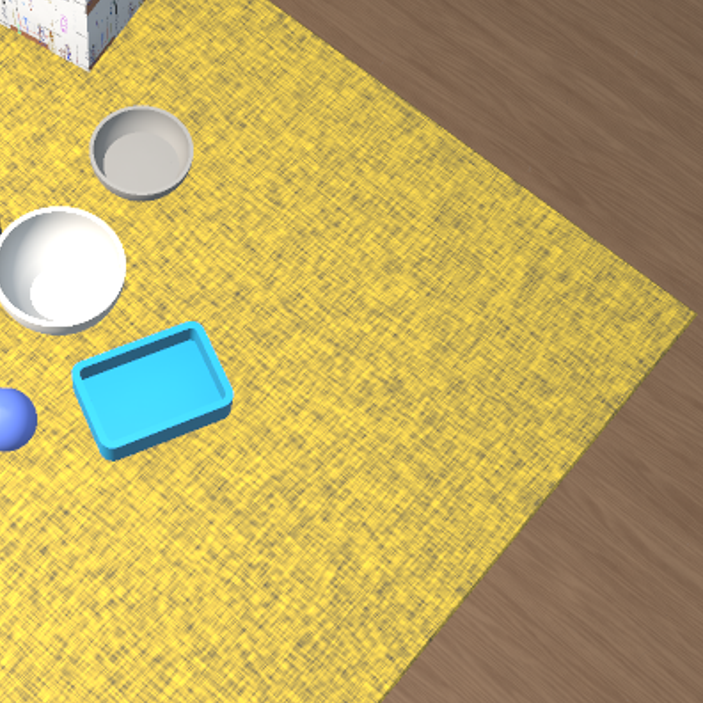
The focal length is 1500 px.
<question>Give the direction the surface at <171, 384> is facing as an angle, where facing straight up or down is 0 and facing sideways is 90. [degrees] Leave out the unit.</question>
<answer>0</answer>
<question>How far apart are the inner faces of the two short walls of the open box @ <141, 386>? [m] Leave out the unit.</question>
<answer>0.090</answer>
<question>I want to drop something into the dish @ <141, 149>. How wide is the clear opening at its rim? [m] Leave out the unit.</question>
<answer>0.072</answer>
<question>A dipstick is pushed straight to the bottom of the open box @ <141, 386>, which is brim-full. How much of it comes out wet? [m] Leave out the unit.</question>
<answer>0.021</answer>
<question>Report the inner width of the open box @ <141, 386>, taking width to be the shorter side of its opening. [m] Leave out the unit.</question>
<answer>0.059</answer>
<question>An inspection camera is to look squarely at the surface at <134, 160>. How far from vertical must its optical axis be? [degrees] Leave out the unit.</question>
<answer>0</answer>
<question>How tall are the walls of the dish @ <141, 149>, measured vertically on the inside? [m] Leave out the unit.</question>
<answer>0.022</answer>
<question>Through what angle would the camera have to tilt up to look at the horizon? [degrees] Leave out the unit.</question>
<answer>65</answer>
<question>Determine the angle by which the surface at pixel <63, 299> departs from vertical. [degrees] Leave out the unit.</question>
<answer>90</answer>
